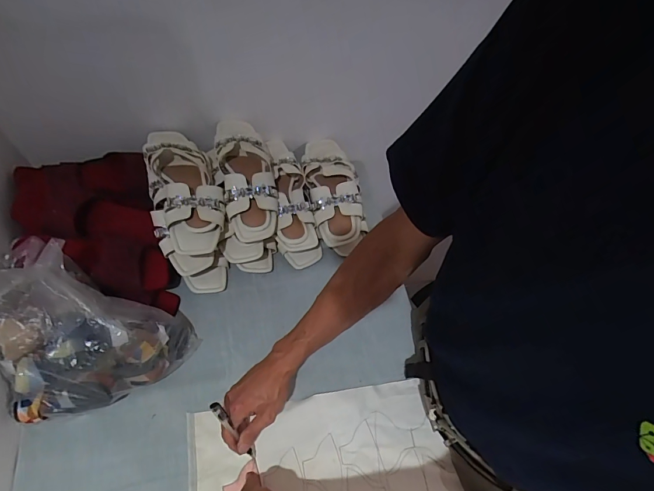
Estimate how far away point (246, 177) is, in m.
0.618
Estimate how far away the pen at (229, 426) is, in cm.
52.2
